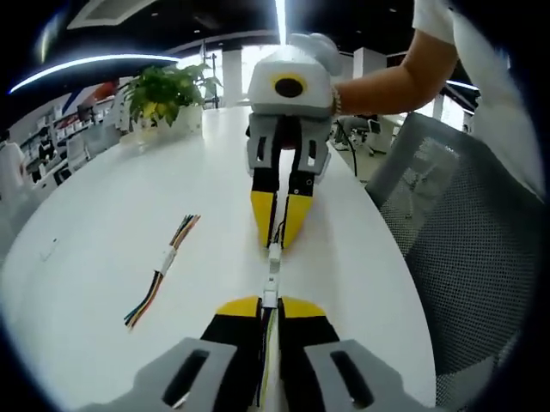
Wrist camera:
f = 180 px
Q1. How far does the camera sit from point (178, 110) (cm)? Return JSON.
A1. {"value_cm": 49.4}

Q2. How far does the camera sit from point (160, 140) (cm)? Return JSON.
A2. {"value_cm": 54.8}

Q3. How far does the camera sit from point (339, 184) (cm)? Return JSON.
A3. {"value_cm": 30.2}

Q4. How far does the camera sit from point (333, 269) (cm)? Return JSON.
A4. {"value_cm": 16.5}

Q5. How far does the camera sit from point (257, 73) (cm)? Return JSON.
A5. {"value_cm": 11.5}

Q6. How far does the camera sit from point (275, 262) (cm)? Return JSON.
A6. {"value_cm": 16.1}

